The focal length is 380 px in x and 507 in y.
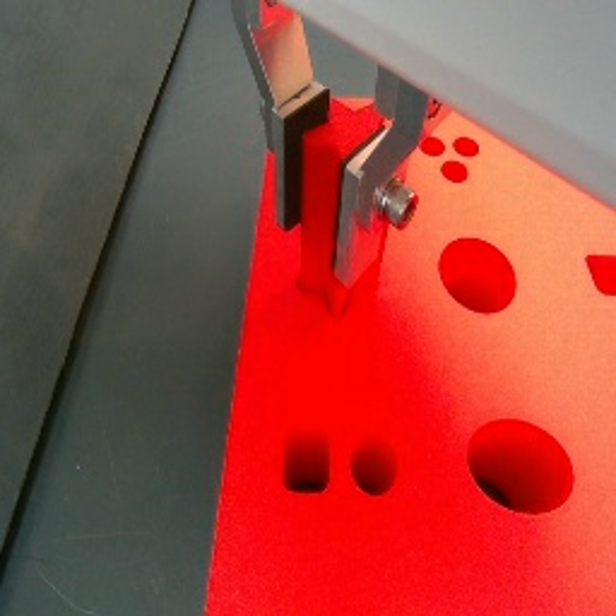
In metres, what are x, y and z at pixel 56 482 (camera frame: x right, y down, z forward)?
(-0.125, 0.066, 0.192)

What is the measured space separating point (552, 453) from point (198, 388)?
0.170 meters

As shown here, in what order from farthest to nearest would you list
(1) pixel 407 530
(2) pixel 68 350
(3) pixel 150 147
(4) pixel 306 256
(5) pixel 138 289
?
(3) pixel 150 147, (5) pixel 138 289, (2) pixel 68 350, (4) pixel 306 256, (1) pixel 407 530

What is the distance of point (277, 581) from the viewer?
0.124 meters

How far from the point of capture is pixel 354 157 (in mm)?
125

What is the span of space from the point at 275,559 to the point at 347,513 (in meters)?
0.027

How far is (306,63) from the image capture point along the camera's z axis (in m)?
0.131

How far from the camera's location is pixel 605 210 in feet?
0.642

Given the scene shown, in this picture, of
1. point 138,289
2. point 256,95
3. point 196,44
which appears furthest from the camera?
point 196,44

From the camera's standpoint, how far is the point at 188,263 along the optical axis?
25.6 cm

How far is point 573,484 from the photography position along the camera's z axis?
134 mm

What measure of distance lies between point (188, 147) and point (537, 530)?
0.986 ft

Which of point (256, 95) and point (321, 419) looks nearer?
point (321, 419)

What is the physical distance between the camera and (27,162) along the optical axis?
229 millimetres

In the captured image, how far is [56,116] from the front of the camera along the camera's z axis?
0.254m

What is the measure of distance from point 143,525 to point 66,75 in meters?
0.242

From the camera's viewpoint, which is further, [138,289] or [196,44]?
[196,44]

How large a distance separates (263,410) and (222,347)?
0.081m

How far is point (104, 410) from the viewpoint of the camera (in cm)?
20.9

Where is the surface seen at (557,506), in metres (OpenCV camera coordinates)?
(0.094, 0.054, 0.137)

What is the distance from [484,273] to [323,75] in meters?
0.235

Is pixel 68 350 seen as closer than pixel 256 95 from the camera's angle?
Yes

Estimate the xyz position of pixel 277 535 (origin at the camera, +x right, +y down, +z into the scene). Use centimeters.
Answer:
(-0.8, 5.9, 13.0)
